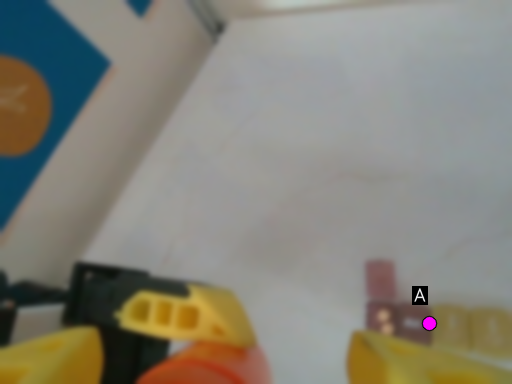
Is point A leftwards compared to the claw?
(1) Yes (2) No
(2) No
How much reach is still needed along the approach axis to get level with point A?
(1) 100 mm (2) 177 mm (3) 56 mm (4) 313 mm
(2) 177 mm
